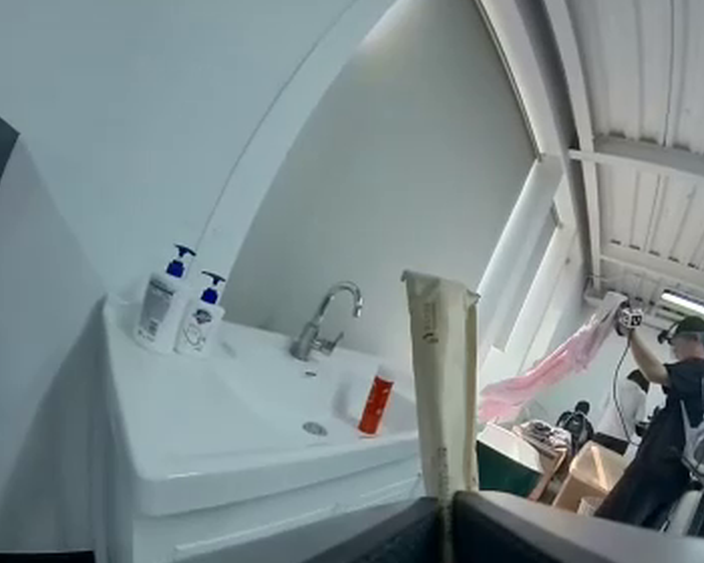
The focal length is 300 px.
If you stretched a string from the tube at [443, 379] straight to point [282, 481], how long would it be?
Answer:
35.5 cm
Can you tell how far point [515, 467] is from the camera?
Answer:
97.8 cm
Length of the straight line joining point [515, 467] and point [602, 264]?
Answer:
322.5 cm
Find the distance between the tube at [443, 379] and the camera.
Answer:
9.8 cm
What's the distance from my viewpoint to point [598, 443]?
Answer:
196.9 cm
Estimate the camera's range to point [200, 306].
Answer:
60.1 cm
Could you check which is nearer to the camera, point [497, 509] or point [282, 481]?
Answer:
point [497, 509]
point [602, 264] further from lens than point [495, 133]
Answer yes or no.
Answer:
yes
